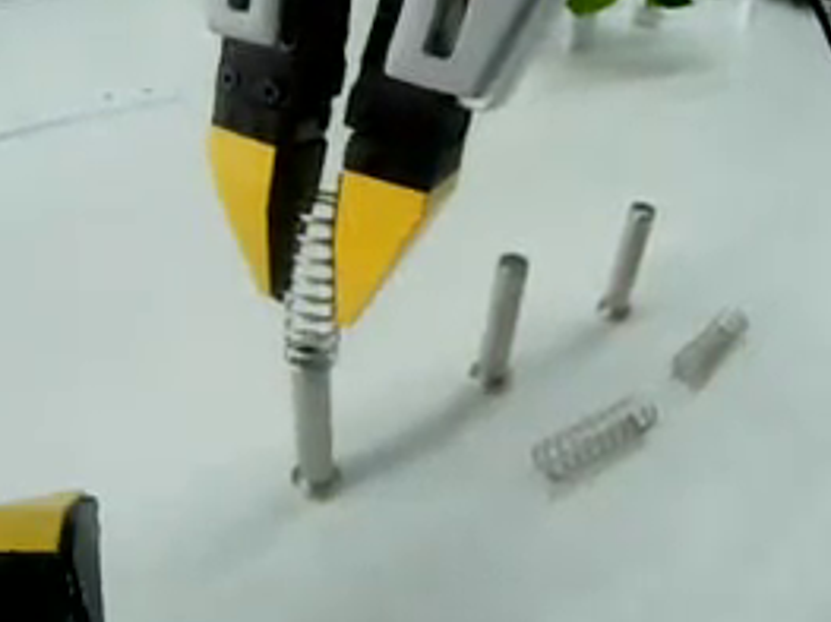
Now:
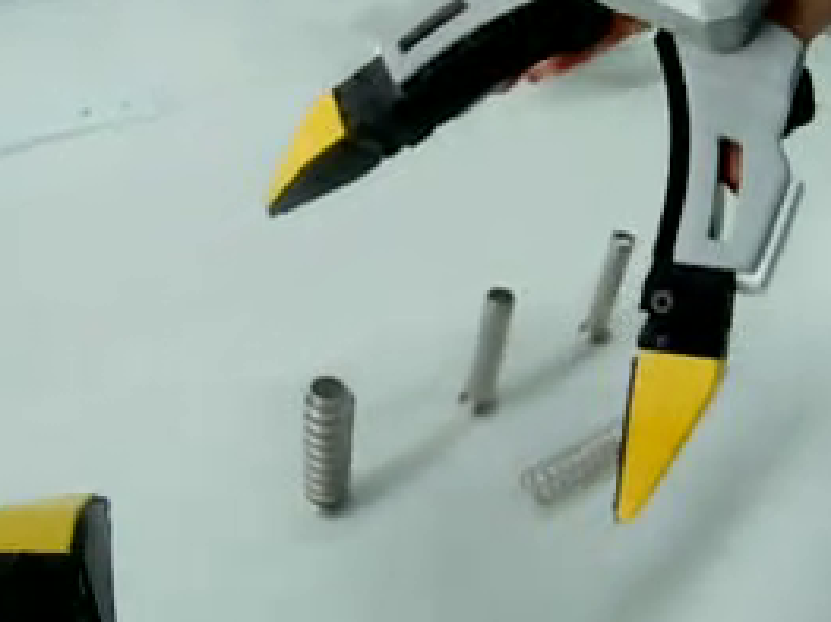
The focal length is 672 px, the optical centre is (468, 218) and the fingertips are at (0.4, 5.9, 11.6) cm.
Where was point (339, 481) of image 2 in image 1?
[327, 457]
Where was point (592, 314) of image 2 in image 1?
[612, 290]
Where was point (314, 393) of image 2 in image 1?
[296, 364]
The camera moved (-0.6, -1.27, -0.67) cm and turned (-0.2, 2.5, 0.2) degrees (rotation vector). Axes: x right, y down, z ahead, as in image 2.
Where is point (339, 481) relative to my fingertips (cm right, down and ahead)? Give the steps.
In image 1: (327, 457)
Lens distortion: too large to triangulate
Depth ~ 21.0 cm
Right of the camera ~ -4.3 cm
Down from the camera ~ 8.9 cm
From the fingertips = (right, down, depth) - fingertips = (-4.3, 8.9, 21.0) - (0.4, 5.9, 11.6) = (-4.7, 3.0, 9.4) cm
If I closed now, would that point be between the fingertips? no
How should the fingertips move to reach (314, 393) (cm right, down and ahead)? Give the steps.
In image 1: (296, 364)
Lens distortion: too large to triangulate
Depth ~ 19.0 cm
Right of the camera ~ -4.6 cm
Down from the camera ~ 5.2 cm
From the fingertips = (right, down, depth) - fingertips = (-4.6, 5.2, 19.0) - (0.4, 5.9, 11.6) = (-5.0, -0.7, 7.4) cm
If I closed now, would that point be between the fingertips? no
